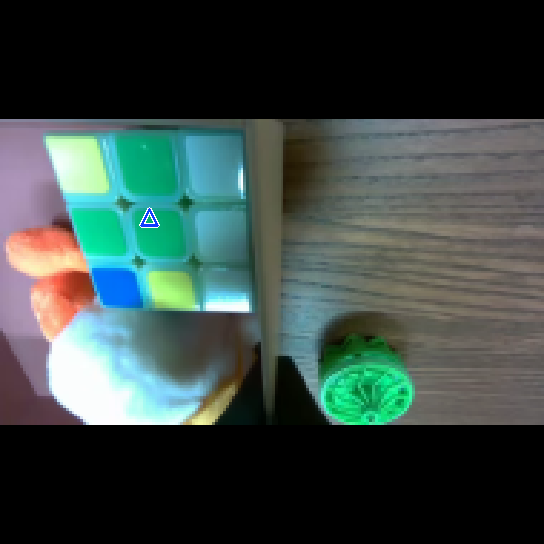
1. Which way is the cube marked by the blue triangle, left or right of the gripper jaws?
Left
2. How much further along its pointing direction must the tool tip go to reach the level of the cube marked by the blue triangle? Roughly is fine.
9 millimetres
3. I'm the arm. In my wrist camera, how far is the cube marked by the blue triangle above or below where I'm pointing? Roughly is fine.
52 millimetres up
